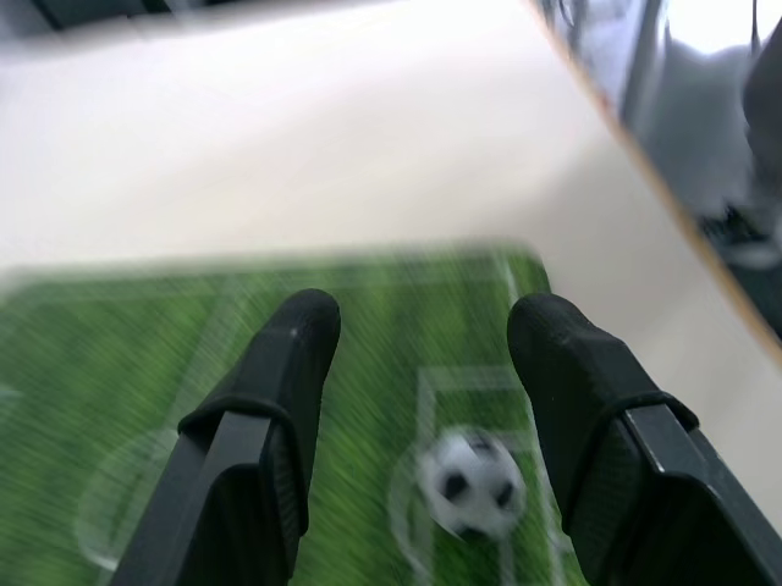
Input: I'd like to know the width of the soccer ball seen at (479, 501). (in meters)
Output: 0.031 meters
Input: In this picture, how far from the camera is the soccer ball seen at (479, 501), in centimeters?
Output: 13.2 centimeters
